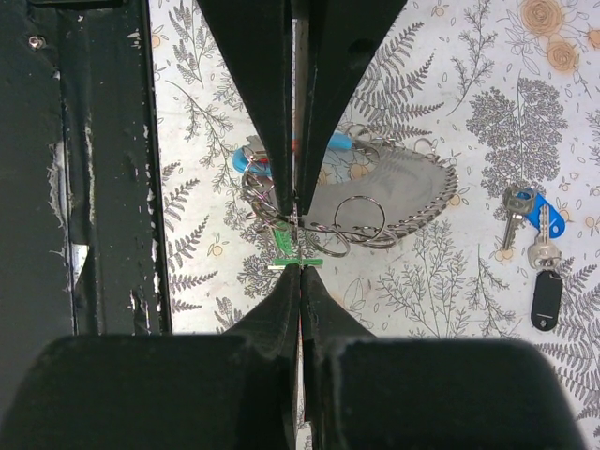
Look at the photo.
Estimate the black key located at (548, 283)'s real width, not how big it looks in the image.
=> 2.2 cm
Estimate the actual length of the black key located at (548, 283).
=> 4.8 cm
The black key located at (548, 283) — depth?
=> 29.2 cm
